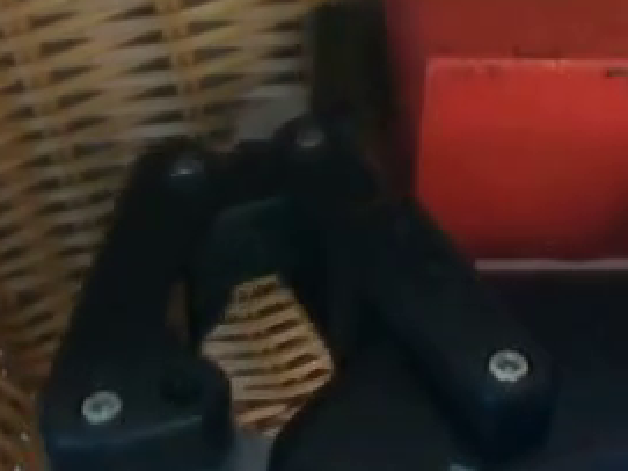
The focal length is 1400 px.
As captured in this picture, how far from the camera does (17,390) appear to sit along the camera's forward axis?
0.295m

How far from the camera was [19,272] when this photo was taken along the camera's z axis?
0.922ft

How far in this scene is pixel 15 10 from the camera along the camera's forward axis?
0.819ft

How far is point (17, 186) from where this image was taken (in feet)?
0.890

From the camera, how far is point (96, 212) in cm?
27.5

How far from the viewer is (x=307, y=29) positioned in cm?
25.8

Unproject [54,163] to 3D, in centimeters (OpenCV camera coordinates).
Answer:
(-4.9, -1.4, 26.9)

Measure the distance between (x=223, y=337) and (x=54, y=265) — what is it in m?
0.038

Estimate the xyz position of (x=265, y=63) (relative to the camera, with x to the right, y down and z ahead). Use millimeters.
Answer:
(-9, -32, 261)

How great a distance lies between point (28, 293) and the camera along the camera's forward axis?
0.284 metres

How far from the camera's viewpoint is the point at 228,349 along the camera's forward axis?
0.296 m

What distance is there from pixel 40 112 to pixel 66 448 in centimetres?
12.7

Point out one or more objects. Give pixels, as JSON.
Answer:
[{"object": "cube", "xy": [566, 89]}]
